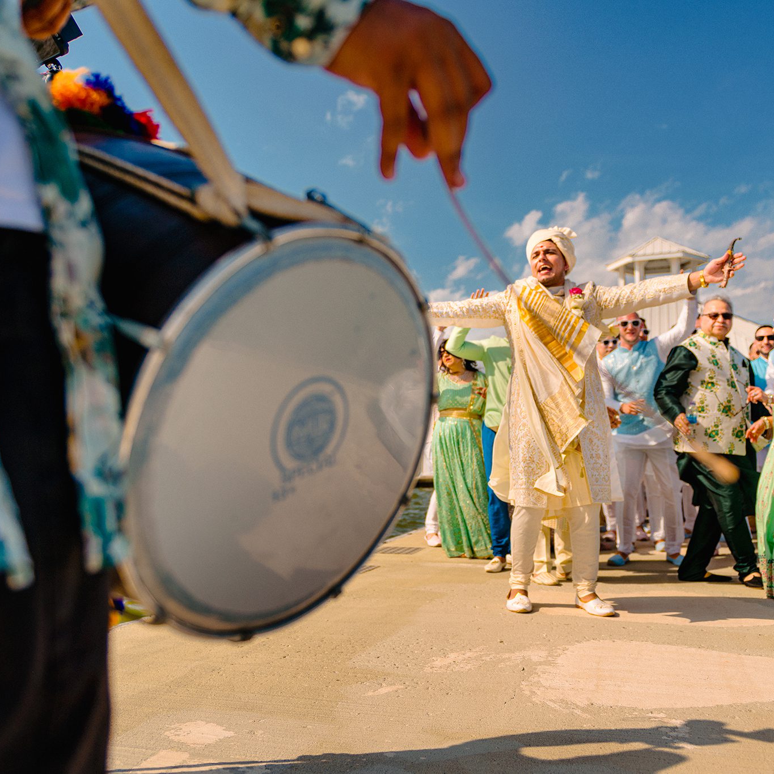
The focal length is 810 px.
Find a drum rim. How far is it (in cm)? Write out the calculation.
Location: (157, 364)
Opposite edges: (192, 633), (307, 221)
Size in the image = √((307 - 192)² + (633 - 221)²) = 428 px
Real size ≈ 43.8 cm
Distance from the camera = focal length × real size / size in the image = 810 × 43.8 / 428 = 82.9 cm
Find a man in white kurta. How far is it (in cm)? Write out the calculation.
Location: (559, 402)
Opposite edges: (528, 610), (569, 231)
Size in the image = √((569 - 528)² + (610 - 231)²) = 381 px
Real size ≈ 158.5 cm
Distance from the camera = focal length × real size / size in the image = 810 × 158.5 / 381 = 337.0 cm
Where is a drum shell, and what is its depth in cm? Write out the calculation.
Location: (166, 301)
Opposite edges: (135, 140), (313, 607)
Size in the image = √((313 - 135)² + (607 - 140)²) = 500 px
Real size ≈ 53.8 cm
Distance from the camera = focal length × real size / size in the image = 810 × 53.8 / 500 = 87.2 cm
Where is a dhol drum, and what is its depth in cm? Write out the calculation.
Location: (252, 391)
Opposite edges: (190, 158), (294, 617)
Size in the image = √((294 - 190)² + (617 - 158)²) = 471 px
Real size ≈ 52.7 cm
Distance from the camera = focal length × real size / size in the image = 810 × 52.7 / 471 = 90.6 cm
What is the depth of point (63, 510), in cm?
78.9
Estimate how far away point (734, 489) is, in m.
3.893
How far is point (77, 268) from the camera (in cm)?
81.0
